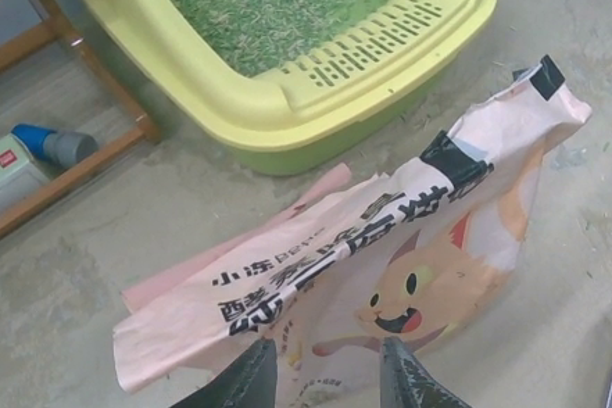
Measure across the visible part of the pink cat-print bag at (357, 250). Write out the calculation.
Physical span ≈ 11.2 cm
Opposite edges: (325, 196), (417, 350)
Span in pixels = sqrt((417 - 325)^2 + (350 - 196)^2) = 179 px
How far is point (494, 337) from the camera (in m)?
0.407
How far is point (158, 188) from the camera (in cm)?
46.5
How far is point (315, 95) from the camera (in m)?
0.376
